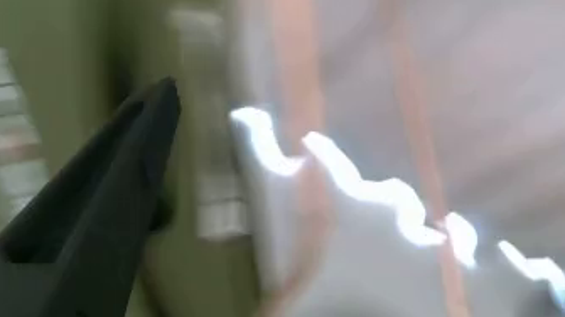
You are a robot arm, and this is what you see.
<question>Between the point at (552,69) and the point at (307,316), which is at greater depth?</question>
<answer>the point at (307,316)</answer>
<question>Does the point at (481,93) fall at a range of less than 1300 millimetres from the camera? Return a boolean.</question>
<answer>true</answer>
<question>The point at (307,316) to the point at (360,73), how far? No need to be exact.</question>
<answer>536 millimetres</answer>
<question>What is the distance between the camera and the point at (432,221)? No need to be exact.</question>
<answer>1441 millimetres</answer>
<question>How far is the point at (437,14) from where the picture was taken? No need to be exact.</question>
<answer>865 millimetres</answer>
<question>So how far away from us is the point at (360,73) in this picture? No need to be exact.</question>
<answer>1031 millimetres</answer>
